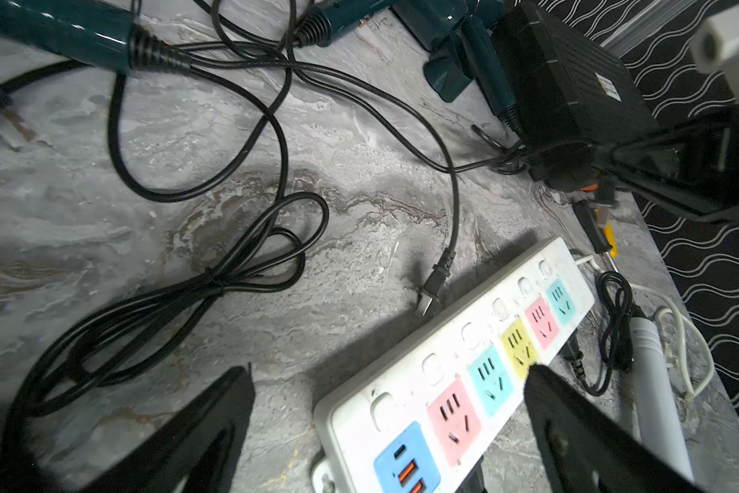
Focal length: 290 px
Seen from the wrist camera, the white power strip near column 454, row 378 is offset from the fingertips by 4.2 centimetres to the right.
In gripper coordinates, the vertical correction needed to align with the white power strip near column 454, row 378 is 8.9 centimetres down.
